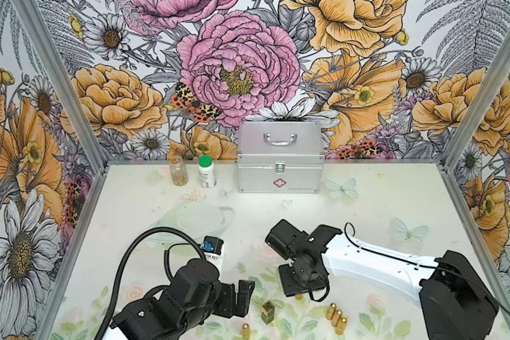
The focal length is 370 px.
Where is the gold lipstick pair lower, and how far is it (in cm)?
(339, 323), 84.7 cm
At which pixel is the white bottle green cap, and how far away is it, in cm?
(206, 168), 111.9 cm
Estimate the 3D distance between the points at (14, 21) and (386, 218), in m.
1.083
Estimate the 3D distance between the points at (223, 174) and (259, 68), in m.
0.371
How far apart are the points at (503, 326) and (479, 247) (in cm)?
25.7
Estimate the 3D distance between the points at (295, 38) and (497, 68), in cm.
55.1
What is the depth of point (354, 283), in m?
0.965
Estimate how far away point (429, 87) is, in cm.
106.8
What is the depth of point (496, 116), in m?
1.037
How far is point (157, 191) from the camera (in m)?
1.168
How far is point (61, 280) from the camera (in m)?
1.016
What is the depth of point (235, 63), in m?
1.002
